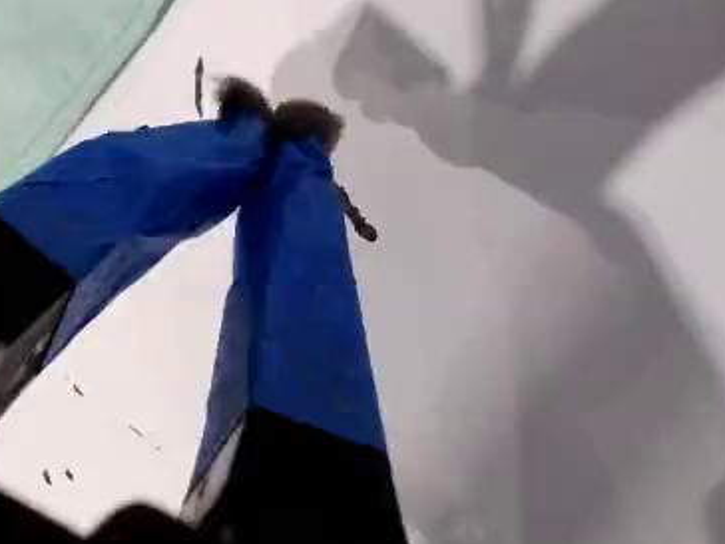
Let me know the depth of the spot at pixel (x=512, y=525). Round it. -> ~21 centimeters
From this vantage point, how far off is the spot at pixel (x=413, y=144)? Round it. -> ~20 centimeters
From the camera, how far is the spot at pixel (x=477, y=303)? Round it. -> ~20 centimeters
Estimate how far from the lens the spot at pixel (x=158, y=44) is. Round it. -> ~22 centimeters
State how much farther from the camera the spot at pixel (x=100, y=409) is than the spot at pixel (x=449, y=433). Round it. -> ~6 centimeters
From the camera, how far is the spot at pixel (x=576, y=242)? Round it. -> ~19 centimeters
